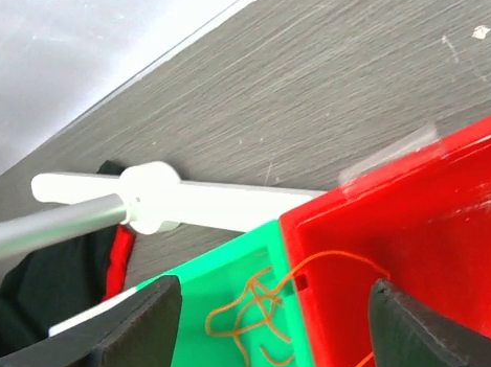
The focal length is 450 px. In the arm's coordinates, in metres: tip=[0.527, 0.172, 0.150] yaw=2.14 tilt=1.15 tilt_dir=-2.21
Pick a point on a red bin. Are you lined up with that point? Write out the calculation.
Red bin: at (472, 216)
Spot straight below the gripper: (423, 292)
Gap right in the picture ~ 0.029 m
Gap up in the picture ~ 0.038 m
Picture right, in the arm's axes = (cos(yaw), sin(yaw)) = (cos(2.14), sin(2.14)) = (-0.539, 0.842)
Picture up, in the arm's axes = (-sin(yaw), cos(yaw)) = (-0.842, -0.539)
Move = gap right * picture right + gap up * picture up = 0.029 * (-0.539, 0.842) + 0.038 * (-0.842, -0.539) = (-0.048, 0.004) m
Goal = tip + move = (0.527, 0.172) + (-0.048, 0.004) = (0.479, 0.176) m
Length of the move = sqrt((-0.048)**2 + 0.004**2) = 0.048 m
Lined up (within 0.02 m)? 0.048 >= 0.02, so no
